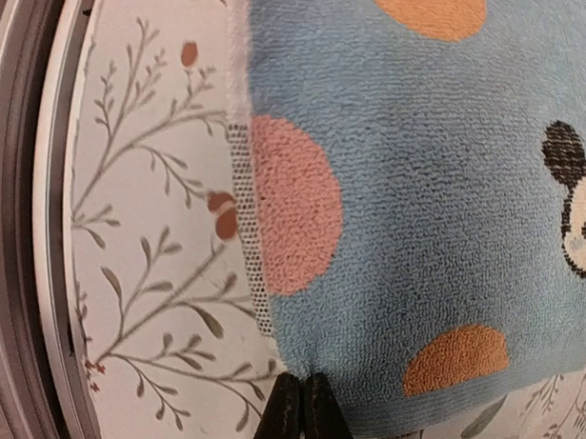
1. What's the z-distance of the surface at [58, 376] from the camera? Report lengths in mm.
112
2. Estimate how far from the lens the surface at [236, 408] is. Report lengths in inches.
3.8
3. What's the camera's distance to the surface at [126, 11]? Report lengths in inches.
3.2
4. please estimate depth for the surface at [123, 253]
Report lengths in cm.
9.0
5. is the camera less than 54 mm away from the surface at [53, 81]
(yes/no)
no
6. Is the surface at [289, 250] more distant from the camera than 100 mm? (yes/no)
no
